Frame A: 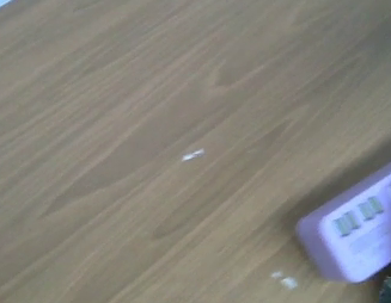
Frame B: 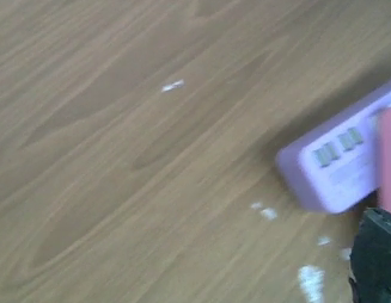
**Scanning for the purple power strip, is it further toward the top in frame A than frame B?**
No.

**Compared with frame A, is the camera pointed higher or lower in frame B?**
Lower.

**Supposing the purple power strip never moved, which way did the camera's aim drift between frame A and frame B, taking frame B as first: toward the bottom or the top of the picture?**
The top.

